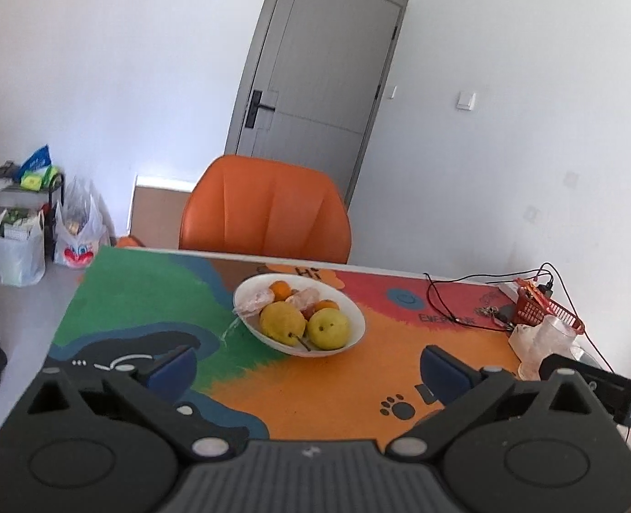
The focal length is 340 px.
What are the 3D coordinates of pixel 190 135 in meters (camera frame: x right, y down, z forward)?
(-0.721, -0.708, 1.783)

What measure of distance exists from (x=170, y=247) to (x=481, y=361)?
1.785 meters

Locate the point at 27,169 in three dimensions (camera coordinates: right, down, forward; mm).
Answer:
(-1625, -511, 1351)

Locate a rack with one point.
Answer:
(20, 189)

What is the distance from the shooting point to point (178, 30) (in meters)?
1.475

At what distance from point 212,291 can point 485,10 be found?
168.9 cm

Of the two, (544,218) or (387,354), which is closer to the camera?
(387,354)

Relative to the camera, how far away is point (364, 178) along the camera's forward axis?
212.1cm

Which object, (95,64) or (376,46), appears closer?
(95,64)

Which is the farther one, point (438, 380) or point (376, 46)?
point (376, 46)

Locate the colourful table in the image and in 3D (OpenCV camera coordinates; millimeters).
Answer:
(337, 396), at (29, 178, 406)

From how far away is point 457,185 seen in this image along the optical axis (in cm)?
135.7

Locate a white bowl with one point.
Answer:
[357,325]

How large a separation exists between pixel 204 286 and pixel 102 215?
169.0cm

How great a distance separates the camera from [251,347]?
17.74 inches

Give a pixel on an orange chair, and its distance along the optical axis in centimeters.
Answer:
[264, 209], 95.0 centimeters

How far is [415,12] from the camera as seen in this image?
5.501ft

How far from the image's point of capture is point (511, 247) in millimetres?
1063

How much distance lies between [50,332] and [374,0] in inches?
102.39

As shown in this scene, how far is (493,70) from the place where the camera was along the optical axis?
3.742 feet

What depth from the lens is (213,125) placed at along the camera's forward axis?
1802 millimetres
